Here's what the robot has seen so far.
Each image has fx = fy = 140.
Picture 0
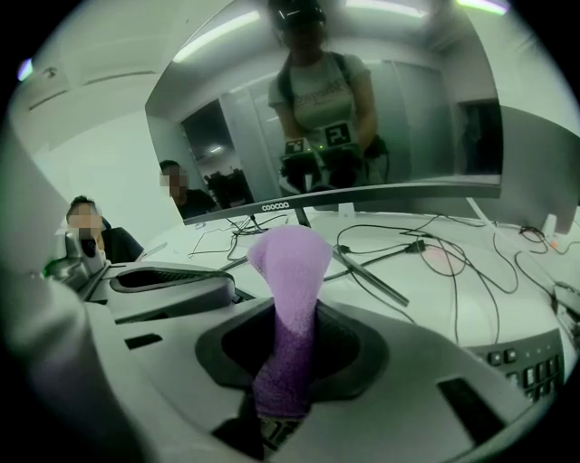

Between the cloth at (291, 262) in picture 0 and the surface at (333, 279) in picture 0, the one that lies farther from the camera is the surface at (333, 279) in picture 0.
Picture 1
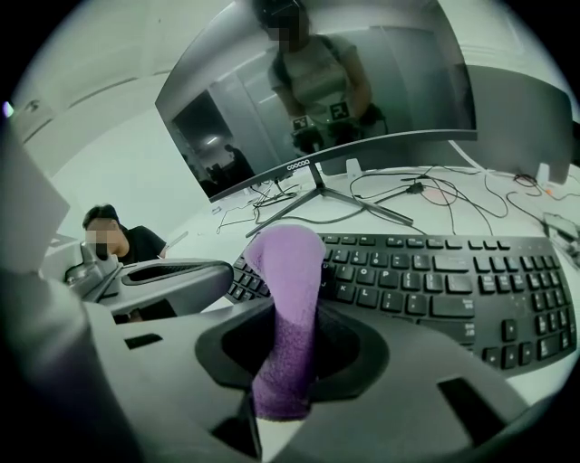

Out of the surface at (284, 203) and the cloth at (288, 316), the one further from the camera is the surface at (284, 203).
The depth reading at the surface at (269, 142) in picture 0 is 15.0 centimeters.
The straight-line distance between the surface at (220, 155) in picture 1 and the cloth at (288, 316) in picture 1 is 33.2 centimeters.
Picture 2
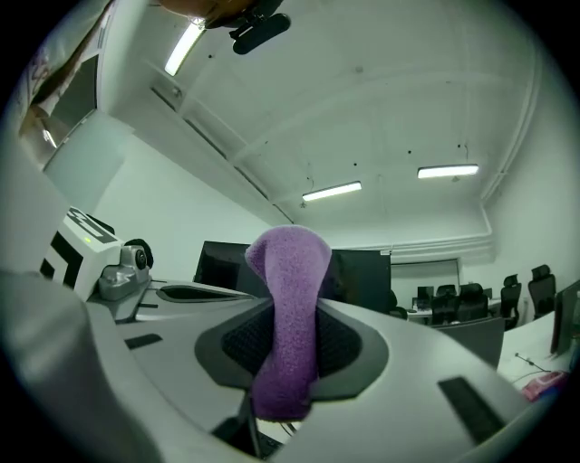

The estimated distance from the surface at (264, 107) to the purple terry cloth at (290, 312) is 278.9 centimeters.
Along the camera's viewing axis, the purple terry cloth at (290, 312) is 8.9 centimeters out.
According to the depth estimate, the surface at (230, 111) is 189.8 centimeters from the camera.
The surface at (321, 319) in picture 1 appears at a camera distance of 7.7 centimeters.
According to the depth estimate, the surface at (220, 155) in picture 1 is 26.3 centimeters from the camera.
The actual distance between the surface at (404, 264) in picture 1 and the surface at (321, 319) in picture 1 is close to 8.5 centimeters.
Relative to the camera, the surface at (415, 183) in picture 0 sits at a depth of 11.3 centimeters.
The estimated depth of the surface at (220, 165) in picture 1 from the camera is 28.1 centimeters.
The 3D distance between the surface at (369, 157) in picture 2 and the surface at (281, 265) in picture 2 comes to 296.1 centimeters.
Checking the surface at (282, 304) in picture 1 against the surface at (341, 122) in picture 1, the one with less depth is the surface at (282, 304) in picture 1.
